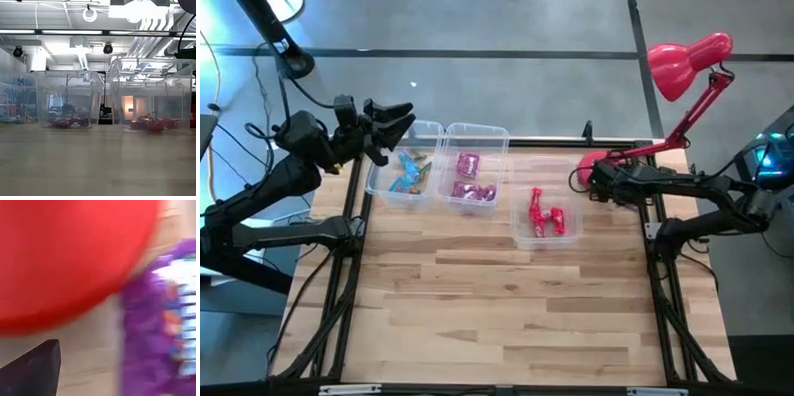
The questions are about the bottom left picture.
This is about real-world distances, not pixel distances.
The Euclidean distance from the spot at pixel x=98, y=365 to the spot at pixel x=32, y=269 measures 2.3 in.
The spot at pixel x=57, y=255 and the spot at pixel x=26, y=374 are 2.3 in apart.
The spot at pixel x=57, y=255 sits 4.6 in from the camera.
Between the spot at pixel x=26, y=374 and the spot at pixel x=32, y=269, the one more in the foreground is the spot at pixel x=26, y=374.
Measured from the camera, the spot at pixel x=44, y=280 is 4.5 in away.
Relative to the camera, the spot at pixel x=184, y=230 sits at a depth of 5.9 in.
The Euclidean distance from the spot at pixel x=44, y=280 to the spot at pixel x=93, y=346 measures 1.8 in.
